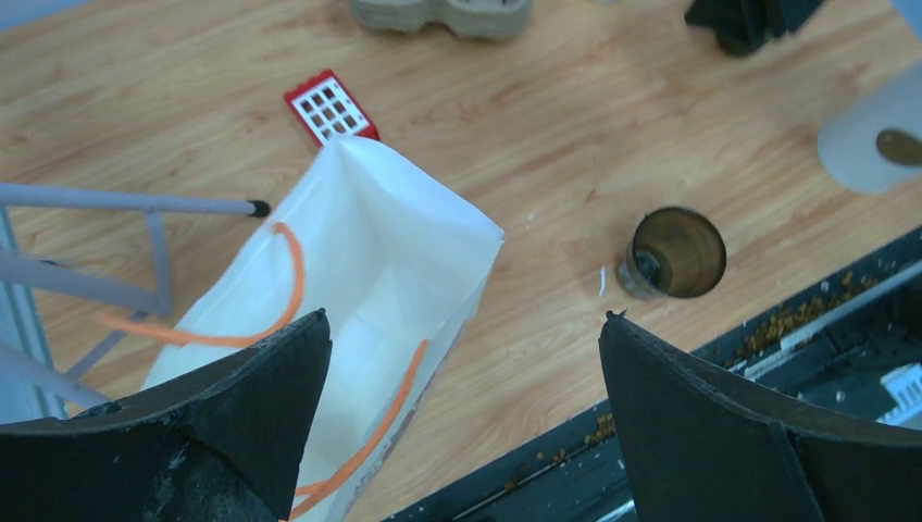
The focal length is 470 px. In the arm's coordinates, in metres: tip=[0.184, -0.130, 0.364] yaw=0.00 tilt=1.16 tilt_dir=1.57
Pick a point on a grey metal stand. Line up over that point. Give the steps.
Grey metal stand: pixel (27, 272)
Going straight down, the gripper lands at: (459, 374)
Offset right in the image ≈ -0.298 m
Offset up in the image ≈ 0.055 m
Image right, in the arm's axes = (cos(yaw), sin(yaw)) = (cos(0.00), sin(0.00)) = (1.000, 0.000)
Image up, in the arm's axes = (-sin(yaw), cos(yaw)) = (0.000, 1.000)
Move = offset right * image right + offset up * image up = -0.298 * (1.000, 0.000) + 0.055 * (0.000, 1.000) = (-0.298, 0.055) m
Target = tip + move = (0.184, -0.130) + (-0.298, 0.055) = (-0.114, -0.075) m
Distance to move = sqrt((-0.298)^2 + 0.055^2) = 0.303 m
Lined up to begin with (within 0.02 m)? 0.303 >= 0.02, so no
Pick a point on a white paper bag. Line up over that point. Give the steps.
White paper bag: pixel (378, 288)
Going straight down, the gripper lands at: (459, 374)
Offset right in the image ≈ -0.087 m
Offset up in the image ≈ 0.086 m
Image right, in the arm's axes = (cos(yaw), sin(yaw)) = (cos(0.00), sin(0.00)) = (1.000, 0.000)
Image up, in the arm's axes = (-sin(yaw), cos(yaw)) = (0.000, 1.000)
Move = offset right * image right + offset up * image up = -0.087 * (1.000, 0.000) + 0.086 * (0.000, 1.000) = (-0.087, 0.086) m
Target = tip + move = (0.184, -0.130) + (-0.087, 0.086) = (0.097, -0.044) m
Distance to move = sqrt((-0.087)^2 + 0.086^2) = 0.122 m
Lined up to begin with (within 0.02 m)? 0.122 >= 0.02, so no
